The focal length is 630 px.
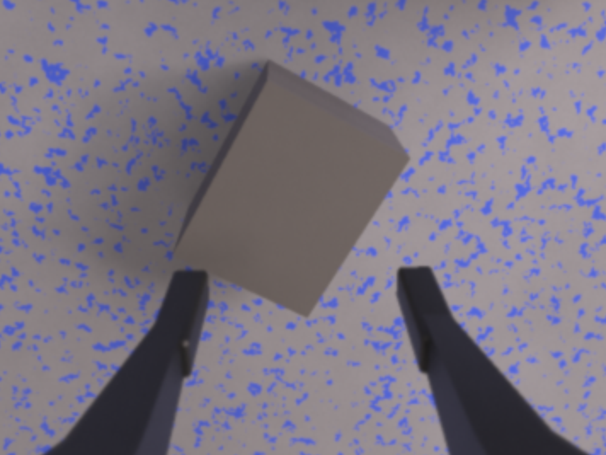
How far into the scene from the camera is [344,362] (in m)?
0.191

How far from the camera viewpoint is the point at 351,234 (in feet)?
0.471

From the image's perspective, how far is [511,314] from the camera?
18.7 cm

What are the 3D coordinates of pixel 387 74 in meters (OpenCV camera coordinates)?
(0.021, -0.038, 0.156)

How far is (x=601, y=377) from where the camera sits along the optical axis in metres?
0.197

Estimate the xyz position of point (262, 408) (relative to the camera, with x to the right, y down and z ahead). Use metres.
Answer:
(-0.012, 0.055, 0.196)

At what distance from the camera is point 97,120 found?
0.157 m

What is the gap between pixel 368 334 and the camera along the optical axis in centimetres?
18.7

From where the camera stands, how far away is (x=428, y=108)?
16.0cm

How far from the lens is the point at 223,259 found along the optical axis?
0.475ft

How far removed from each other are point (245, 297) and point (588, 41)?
112mm

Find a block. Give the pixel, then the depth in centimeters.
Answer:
(290,191), 13.9 centimeters
